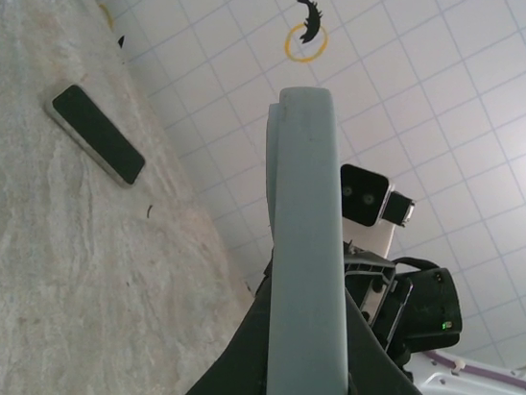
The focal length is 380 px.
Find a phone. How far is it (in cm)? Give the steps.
Position in the image: (73, 111)
Edge pixels: (58, 95), (138, 174)
Size in pixels = sqrt((138 - 58)^2 + (174 - 95)^2) = 112 px
Real size ≈ 14.3 cm
Distance from the camera = focal length * real size / size in pixels = 380 * 14.3 / 112 = 48.5 cm
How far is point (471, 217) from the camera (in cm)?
68.4
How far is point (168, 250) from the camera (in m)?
0.55
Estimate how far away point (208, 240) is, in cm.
65.7
